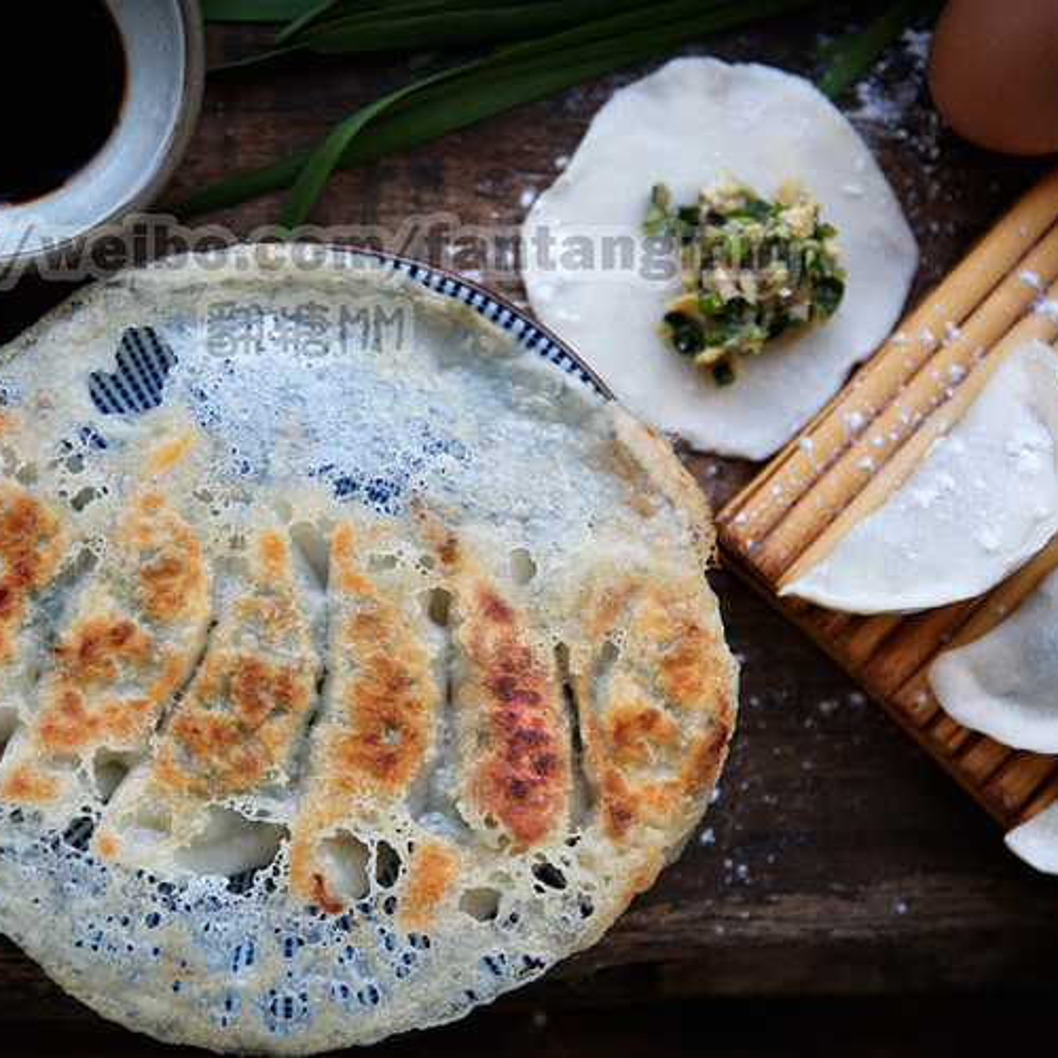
From point (x=81, y=322) to the uncooked dumpling at (x=642, y=269) it is 0.13m.
The camera is separated from the chive filling at (x=745, y=269) by 0.34m.
The depth of the uncooked dumpling at (x=642, y=269) is 0.35m.
